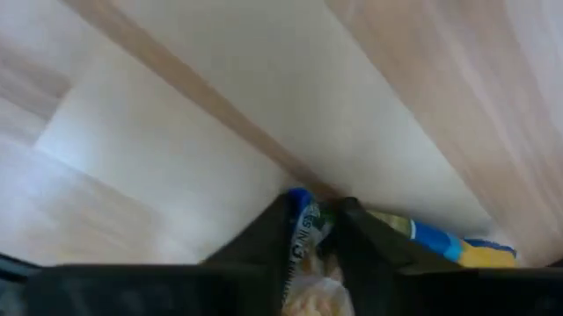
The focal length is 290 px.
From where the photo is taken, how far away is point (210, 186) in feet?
0.281

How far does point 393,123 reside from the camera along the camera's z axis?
0.089 metres

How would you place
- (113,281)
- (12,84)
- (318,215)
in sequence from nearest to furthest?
(113,281)
(12,84)
(318,215)

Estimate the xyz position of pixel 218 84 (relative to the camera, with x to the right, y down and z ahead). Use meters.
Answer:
(-0.017, -0.020, 0.075)

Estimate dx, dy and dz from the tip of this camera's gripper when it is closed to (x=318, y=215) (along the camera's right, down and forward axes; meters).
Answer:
(0.002, 0.000, -0.012)

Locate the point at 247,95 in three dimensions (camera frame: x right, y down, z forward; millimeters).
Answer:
(-9, -18, 78)

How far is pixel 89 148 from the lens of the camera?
3.11 inches

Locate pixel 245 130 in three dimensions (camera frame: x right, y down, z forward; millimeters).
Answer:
(-11, -9, 84)

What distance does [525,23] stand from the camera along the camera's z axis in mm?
76

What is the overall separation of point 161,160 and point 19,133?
1.48 inches

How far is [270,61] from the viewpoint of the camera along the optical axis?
0.074m

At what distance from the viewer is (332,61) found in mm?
76

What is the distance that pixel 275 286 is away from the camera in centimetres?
7.2

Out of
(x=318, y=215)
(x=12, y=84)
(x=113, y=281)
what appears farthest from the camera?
(x=318, y=215)

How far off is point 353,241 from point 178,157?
54 millimetres

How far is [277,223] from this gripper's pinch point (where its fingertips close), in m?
0.032

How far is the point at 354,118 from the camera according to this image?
0.283ft

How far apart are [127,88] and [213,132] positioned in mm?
24

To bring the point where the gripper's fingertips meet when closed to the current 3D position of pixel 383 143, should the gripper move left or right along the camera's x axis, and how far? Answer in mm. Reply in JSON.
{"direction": "right", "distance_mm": 23}

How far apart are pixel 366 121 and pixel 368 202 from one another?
0.116ft

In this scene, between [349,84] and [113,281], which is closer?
[113,281]

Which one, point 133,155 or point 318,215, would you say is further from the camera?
point 318,215

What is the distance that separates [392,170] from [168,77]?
0.255 ft

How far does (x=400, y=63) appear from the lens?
0.078m
